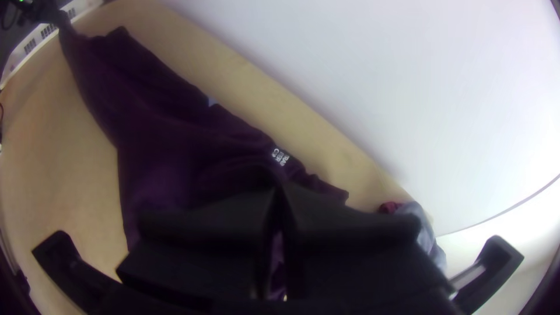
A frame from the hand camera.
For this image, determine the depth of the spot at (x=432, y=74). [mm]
roughly 306 mm

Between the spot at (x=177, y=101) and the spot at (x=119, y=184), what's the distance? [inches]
roughly 5.6 in

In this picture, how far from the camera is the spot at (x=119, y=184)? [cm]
roughly 19.6 cm

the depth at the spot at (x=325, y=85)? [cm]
roughly 48.0 cm

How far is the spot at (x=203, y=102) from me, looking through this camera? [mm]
roughly 262 mm

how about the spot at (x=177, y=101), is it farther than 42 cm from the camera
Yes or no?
no

